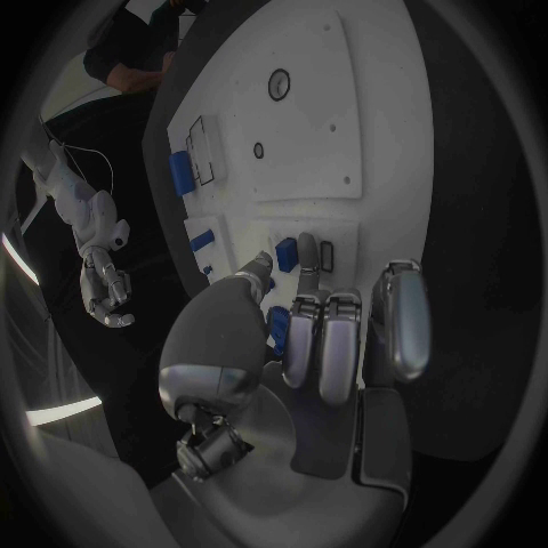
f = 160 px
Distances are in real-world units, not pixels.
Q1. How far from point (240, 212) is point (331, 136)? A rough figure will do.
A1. 14 centimetres

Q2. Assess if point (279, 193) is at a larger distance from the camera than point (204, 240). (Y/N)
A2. N

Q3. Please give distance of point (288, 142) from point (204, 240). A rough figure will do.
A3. 17 centimetres

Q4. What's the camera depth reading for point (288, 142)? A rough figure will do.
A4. 11 centimetres

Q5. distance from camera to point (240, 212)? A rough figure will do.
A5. 19 centimetres

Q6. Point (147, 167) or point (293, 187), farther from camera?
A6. Point (147, 167)

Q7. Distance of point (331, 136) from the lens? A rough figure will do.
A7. 9 centimetres

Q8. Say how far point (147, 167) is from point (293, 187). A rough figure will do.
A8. 64 centimetres

